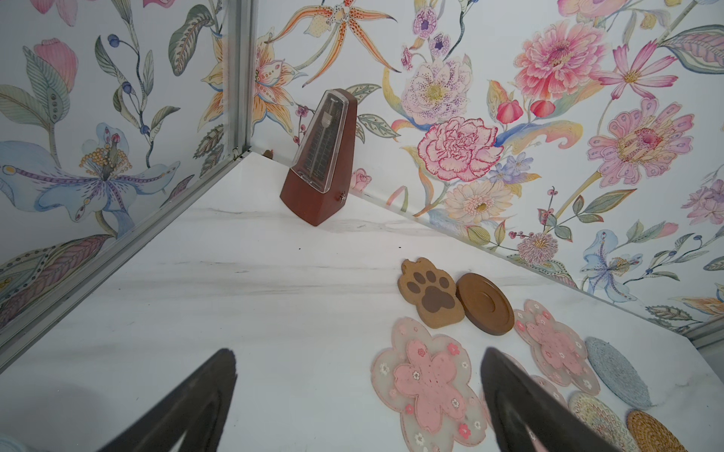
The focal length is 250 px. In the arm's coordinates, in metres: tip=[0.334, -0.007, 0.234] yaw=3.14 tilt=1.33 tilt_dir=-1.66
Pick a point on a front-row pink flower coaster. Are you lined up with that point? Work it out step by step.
Front-row pink flower coaster: pixel (421, 371)
Where the gripper would land if it went straight down: below the image
Error right in the image ≈ 0.164 m
Error up in the image ≈ 0.091 m
Image right, in the arm's axes = (cos(yaw), sin(yaw)) = (cos(3.14), sin(3.14)) = (-1.000, 0.002)
Image up, in the arm's axes = (-sin(yaw), cos(yaw)) = (-0.002, -1.000)
Move = error right × image right + error up × image up = 0.164 × (-1.000, 0.002) + 0.091 × (-0.002, -1.000) = (-0.164, -0.091) m
New position = tip + move = (0.334, -0.007) + (-0.164, -0.091) = (0.170, -0.098) m
Distance to move = √((-0.164)² + (-0.091)²) = 0.188 m
Lined up (within 0.02 m)? 0.188 ≥ 0.02, so no
